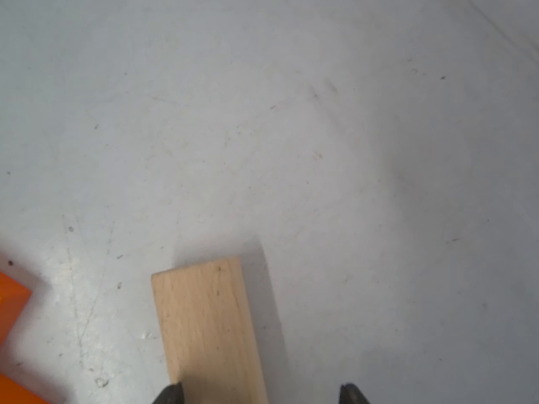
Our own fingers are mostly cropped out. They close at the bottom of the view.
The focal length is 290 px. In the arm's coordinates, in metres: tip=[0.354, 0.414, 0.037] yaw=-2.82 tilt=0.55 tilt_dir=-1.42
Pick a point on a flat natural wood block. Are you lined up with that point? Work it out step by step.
Flat natural wood block: at (217, 336)
Where the gripper would land: (261, 394)
Gap right in the image ≈ -0.015 m
Gap up in the image ≈ 0.019 m
Image right, in the arm's axes = (cos(yaw), sin(yaw)) = (cos(-2.82), sin(-2.82)) = (-0.949, -0.316)
Image up, in the arm's axes = (-sin(yaw), cos(yaw)) = (0.316, -0.949)
Move = gap right × image right + gap up × image up = -0.015 × (-0.949, -0.316) + 0.019 × (0.316, -0.949) = (0.020, -0.013) m
New position = tip + move = (0.354, 0.414) + (0.020, -0.013) = (0.374, 0.401) m
Distance to move = √(0.020² + (-0.013)²) = 0.024 m
Lined up (within 0.02 m)? 0.024 ≥ 0.02, so no
